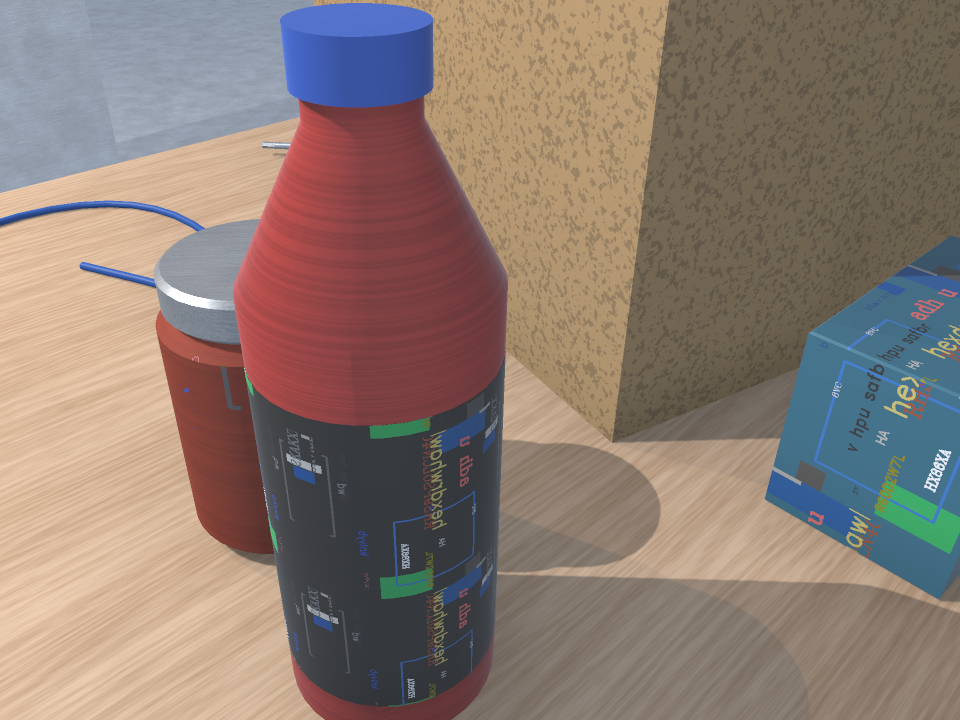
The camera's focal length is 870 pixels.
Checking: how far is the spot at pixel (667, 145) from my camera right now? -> 298 millimetres
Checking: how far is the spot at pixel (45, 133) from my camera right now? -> 1296 millimetres
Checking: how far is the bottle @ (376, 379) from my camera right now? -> 180 millimetres
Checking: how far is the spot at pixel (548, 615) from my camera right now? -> 288 millimetres
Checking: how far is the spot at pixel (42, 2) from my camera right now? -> 1225 millimetres
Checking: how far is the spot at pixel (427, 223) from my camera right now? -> 178 millimetres
